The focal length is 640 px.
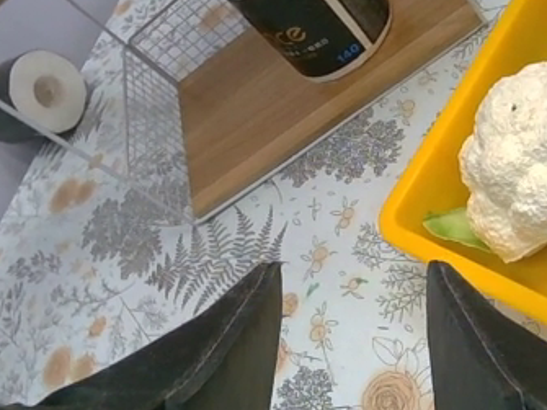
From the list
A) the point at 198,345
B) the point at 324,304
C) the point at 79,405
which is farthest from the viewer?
the point at 324,304

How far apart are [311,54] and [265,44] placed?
126 mm

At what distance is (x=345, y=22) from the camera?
0.49 meters

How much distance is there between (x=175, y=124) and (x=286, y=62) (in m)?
0.16

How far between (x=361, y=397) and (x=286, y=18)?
27.7 centimetres

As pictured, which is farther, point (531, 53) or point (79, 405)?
point (531, 53)

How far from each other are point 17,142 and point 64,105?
10.6 centimetres

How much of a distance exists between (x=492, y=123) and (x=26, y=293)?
56.0 centimetres

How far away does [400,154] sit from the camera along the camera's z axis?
46.9 cm

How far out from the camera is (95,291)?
638mm

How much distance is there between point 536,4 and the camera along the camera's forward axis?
0.38 meters

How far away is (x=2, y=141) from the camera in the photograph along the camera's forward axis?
856mm

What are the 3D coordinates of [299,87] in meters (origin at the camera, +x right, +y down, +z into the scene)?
(0.024, -0.102, 0.559)

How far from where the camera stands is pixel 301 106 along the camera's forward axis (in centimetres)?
54.6

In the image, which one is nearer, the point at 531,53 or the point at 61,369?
the point at 531,53

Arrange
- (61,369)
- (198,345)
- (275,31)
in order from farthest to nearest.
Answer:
(61,369)
(275,31)
(198,345)

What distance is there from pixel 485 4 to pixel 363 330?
0.27 meters

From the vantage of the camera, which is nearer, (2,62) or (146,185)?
(146,185)

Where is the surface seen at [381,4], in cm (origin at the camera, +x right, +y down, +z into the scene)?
(8.8, -16.3, 51.2)

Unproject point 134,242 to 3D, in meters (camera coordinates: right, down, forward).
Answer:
(-0.130, 0.035, 0.633)

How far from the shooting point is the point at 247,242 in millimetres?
532

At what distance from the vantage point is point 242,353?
10.0 centimetres

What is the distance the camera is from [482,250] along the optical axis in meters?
0.36
